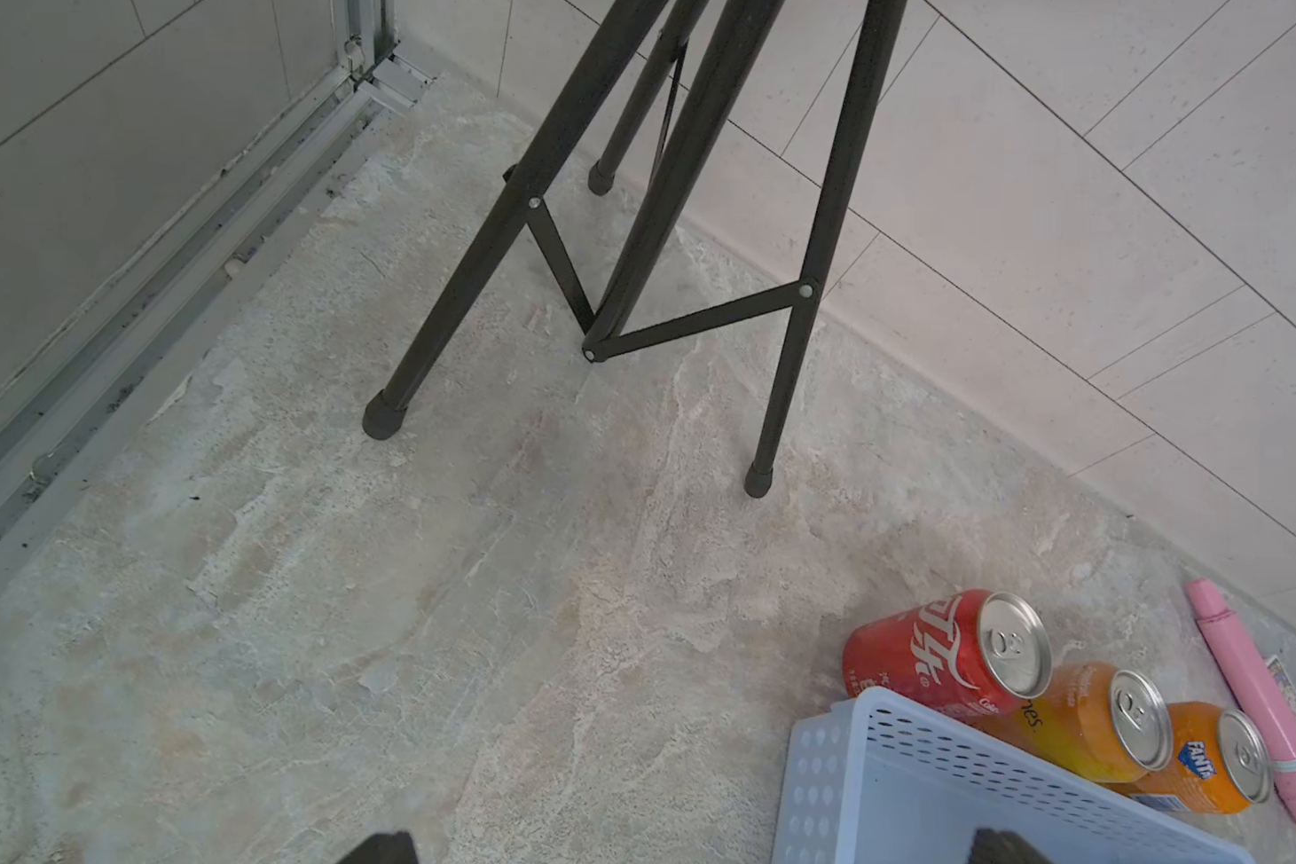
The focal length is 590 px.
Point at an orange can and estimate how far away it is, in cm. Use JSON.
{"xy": [1095, 726], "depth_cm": 33.1}
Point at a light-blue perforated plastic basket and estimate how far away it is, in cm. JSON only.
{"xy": [894, 778], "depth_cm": 38.6}
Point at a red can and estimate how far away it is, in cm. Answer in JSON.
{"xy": [960, 652], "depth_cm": 31.1}
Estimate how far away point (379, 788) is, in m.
0.272
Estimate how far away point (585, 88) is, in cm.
20.3
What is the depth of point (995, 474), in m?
0.541
